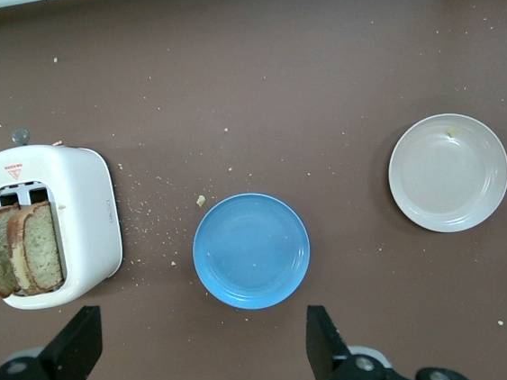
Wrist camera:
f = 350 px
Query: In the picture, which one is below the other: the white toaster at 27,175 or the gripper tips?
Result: the gripper tips
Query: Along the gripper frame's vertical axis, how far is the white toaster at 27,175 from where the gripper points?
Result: 0.044 meters up
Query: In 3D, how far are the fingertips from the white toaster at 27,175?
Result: approx. 0.398 meters
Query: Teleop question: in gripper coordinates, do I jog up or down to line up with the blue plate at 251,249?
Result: down
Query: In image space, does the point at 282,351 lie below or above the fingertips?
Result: below
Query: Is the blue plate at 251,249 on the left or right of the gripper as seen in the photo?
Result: right
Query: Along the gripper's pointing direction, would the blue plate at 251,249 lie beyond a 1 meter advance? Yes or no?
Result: no
